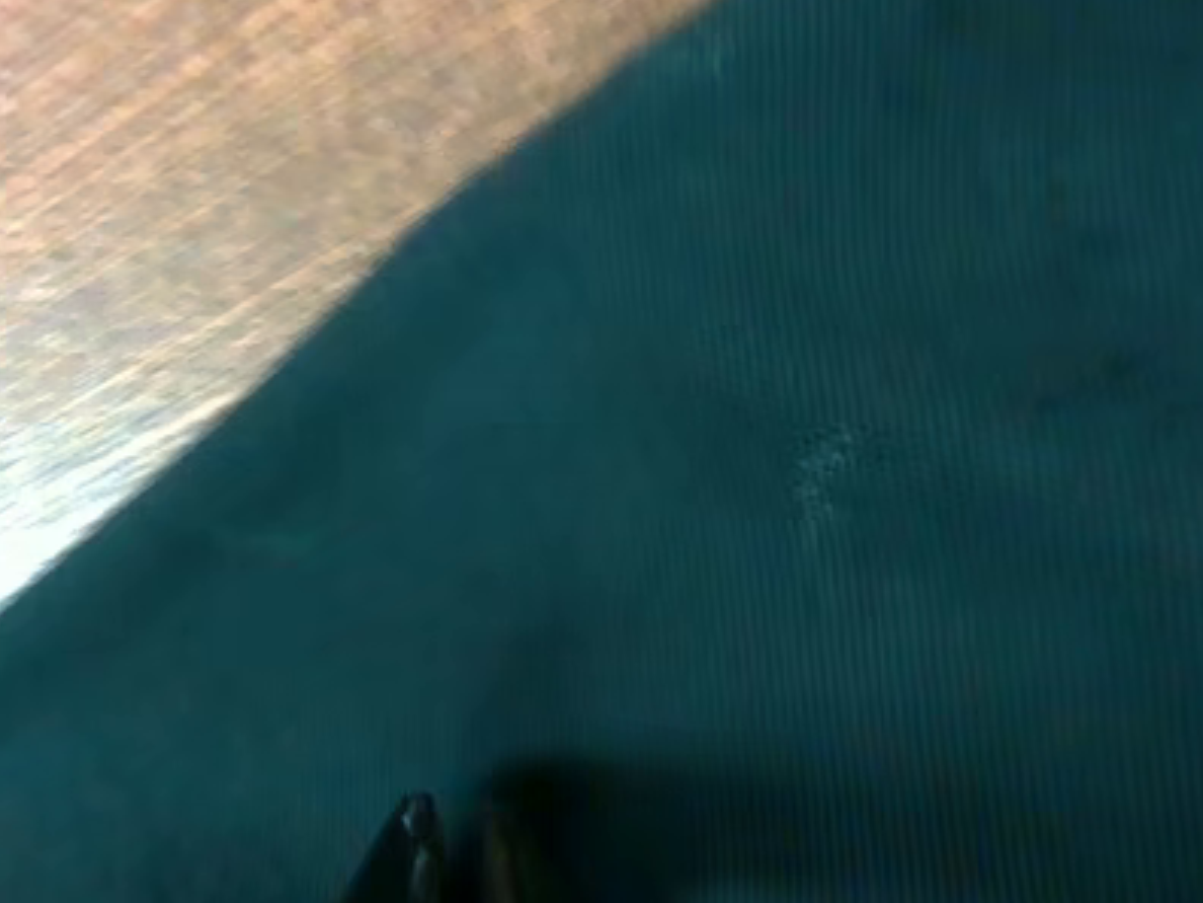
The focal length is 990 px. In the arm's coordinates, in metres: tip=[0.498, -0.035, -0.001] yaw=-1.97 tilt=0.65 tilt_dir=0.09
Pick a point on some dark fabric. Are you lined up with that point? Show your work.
Dark fabric: pixel (839, 494)
Spot straight below the gripper: (511, 823)
Gap right in the picture ~ 0.034 m
Gap up in the picture ~ 0.034 m
Picture right, in the arm's axes = (cos(yaw), sin(yaw)) = (cos(-1.97), sin(-1.97)) = (-0.389, -0.921)
Picture up, in the arm's axes = (-sin(yaw), cos(yaw)) = (0.921, -0.389)
Move = gap right * picture right + gap up * picture up = 0.034 * (-0.389, -0.921) + 0.034 * (0.921, -0.389) = (0.018, -0.045) m
Goal = tip + move = (0.498, -0.035) + (0.018, -0.045) = (0.516, -0.080) m
Length of the move = sqrt(0.018**2 + (-0.045)**2) = 0.048 m
Lined up (within 0.02 m)? 0.048 >= 0.02, so no
